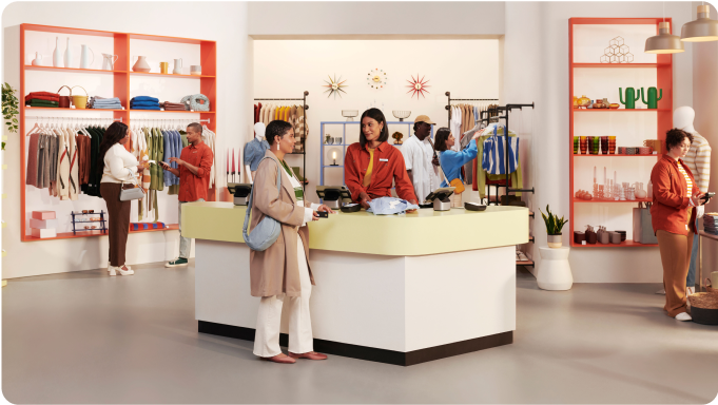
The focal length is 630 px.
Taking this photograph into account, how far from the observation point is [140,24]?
773 centimetres

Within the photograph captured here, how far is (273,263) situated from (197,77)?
17.4 ft

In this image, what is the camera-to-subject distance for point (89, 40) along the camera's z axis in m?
7.59

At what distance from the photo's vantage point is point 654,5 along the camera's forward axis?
666 centimetres

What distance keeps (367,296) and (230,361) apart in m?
0.95

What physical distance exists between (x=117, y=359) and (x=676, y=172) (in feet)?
14.2

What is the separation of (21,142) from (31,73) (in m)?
0.90

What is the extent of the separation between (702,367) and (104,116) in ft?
22.3

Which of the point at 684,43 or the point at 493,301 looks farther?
the point at 684,43

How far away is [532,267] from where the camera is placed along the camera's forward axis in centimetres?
726

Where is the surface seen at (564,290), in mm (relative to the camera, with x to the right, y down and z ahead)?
(1998, 856, 6125)

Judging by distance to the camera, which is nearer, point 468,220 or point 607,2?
point 468,220

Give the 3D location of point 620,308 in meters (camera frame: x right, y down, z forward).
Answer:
(2.22, 0.90, 5.35)

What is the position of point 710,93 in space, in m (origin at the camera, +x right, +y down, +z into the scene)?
(3.46, -1.08, 6.21)

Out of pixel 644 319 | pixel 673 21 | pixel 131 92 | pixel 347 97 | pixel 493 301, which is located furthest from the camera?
pixel 347 97

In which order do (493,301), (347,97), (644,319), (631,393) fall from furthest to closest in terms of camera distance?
(347,97), (644,319), (493,301), (631,393)

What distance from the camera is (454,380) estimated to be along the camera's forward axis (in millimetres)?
3520

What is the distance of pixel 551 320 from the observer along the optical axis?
493 cm

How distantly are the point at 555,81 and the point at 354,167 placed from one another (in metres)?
3.11

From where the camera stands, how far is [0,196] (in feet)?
20.3

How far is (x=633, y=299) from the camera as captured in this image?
18.8ft

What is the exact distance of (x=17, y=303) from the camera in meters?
5.52

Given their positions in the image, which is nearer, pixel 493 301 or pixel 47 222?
pixel 493 301
